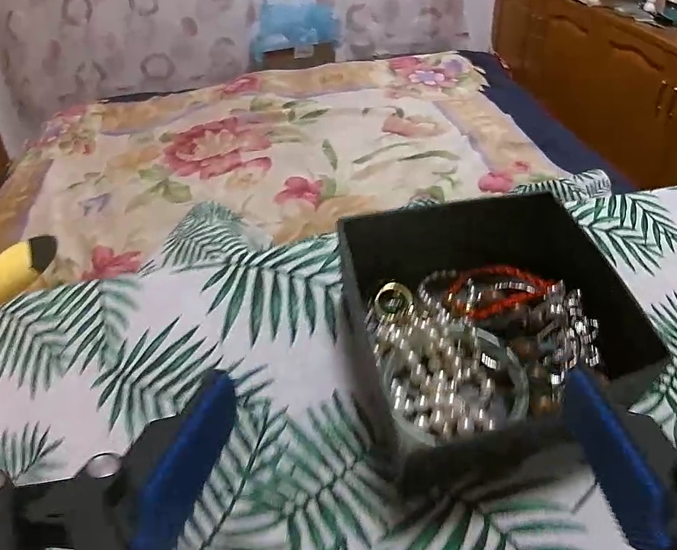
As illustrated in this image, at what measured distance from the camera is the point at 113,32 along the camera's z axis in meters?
1.56

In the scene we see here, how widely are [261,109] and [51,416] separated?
1.04 m

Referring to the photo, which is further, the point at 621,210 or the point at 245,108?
the point at 245,108

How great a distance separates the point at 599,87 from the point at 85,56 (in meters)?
2.14

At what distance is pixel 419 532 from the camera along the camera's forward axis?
6.77 inches

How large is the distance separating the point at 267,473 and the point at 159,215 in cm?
71.6

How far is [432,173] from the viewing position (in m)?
0.85

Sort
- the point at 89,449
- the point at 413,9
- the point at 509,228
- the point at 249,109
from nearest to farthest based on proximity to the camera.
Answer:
the point at 89,449 → the point at 509,228 → the point at 249,109 → the point at 413,9

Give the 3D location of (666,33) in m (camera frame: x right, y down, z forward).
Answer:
(1.078, -0.816, 1.042)

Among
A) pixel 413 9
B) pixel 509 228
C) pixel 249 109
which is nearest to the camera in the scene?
pixel 509 228

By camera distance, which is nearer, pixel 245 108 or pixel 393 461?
pixel 393 461

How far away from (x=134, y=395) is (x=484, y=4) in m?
2.27

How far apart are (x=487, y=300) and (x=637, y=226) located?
0.591 feet

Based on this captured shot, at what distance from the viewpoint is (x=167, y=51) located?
5.570 ft

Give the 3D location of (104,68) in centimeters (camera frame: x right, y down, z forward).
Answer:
(-108.3, -89.1, 166.1)

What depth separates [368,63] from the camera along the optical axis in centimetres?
129.0

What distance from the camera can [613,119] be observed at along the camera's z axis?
1.32m

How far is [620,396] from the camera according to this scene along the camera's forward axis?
0.16 metres

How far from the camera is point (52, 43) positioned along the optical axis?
1497mm

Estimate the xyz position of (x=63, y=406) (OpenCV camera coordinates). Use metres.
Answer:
(-0.166, 0.079, 0.222)

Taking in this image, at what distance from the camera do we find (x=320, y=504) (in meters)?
0.18

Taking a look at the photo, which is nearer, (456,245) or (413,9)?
(456,245)

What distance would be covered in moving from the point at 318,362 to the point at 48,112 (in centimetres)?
217.2
